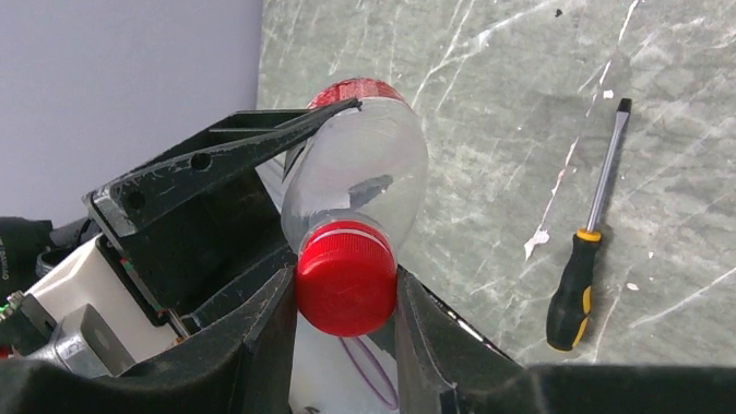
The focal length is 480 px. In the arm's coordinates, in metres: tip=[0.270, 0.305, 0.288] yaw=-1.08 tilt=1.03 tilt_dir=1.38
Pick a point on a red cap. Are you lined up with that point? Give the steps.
Red cap: at (345, 271)
Going straight down, the gripper lands at: (688, 171)
Gap right in the image: about 0.011 m (as if seen from straight overhead; perspective puts the point's pixel left of the landing spot)
Gap up in the image: about 0.009 m (as if seen from straight overhead; perspective puts the point's pixel below the landing spot)
Image right, in the arm's axes = (cos(yaw), sin(yaw)) = (cos(-1.08), sin(-1.08)) = (0.471, -0.882)
Image up, in the arm's axes = (-sin(yaw), cos(yaw)) = (0.882, 0.471)
Move = gap right * image right + gap up * image up = 0.011 * (0.471, -0.882) + 0.009 * (0.882, 0.471) = (0.013, -0.005) m
Goal = tip + move = (0.270, 0.305) + (0.013, -0.005) = (0.283, 0.300) m
Length of the move = sqrt(0.013^2 + (-0.005)^2) = 0.014 m
Lined up (within 0.02 m)? 0.014 < 0.02, so yes
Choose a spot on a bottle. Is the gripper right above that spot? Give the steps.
Bottle: at (355, 173)
Going straight down, the gripper lands at: (688, 171)
Gap right in the image: about -0.040 m
Gap up in the image: about 0.023 m
Image right, in the arm's axes = (cos(yaw), sin(yaw)) = (cos(-1.08), sin(-1.08)) = (0.471, -0.882)
Image up, in the arm's axes = (-sin(yaw), cos(yaw)) = (0.882, 0.471)
Move = gap right * image right + gap up * image up = -0.040 * (0.471, -0.882) + 0.023 * (0.882, 0.471) = (0.001, 0.046) m
Goal = tip + move = (0.270, 0.305) + (0.001, 0.046) = (0.271, 0.351) m
Length of the move = sqrt(0.001^2 + 0.046^2) = 0.046 m
Lined up (within 0.02 m)? 0.046 >= 0.02, so no
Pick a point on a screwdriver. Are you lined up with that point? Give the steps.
Screwdriver: at (570, 302)
Going straight down, the gripper lands at: (688, 171)
Gap right in the image: about -0.054 m
Gap up in the image: about -0.107 m
Image right, in the arm's axes = (cos(yaw), sin(yaw)) = (cos(-1.08), sin(-1.08)) = (0.471, -0.882)
Image up, in the arm's axes = (-sin(yaw), cos(yaw)) = (0.882, 0.471)
Move = gap right * image right + gap up * image up = -0.054 * (0.471, -0.882) + (-0.107) * (0.882, 0.471) = (-0.120, -0.003) m
Goal = tip + move = (0.270, 0.305) + (-0.120, -0.003) = (0.150, 0.302) m
Length of the move = sqrt((-0.120)^2 + (-0.003)^2) = 0.120 m
Lined up (within 0.02 m)? 0.120 >= 0.02, so no
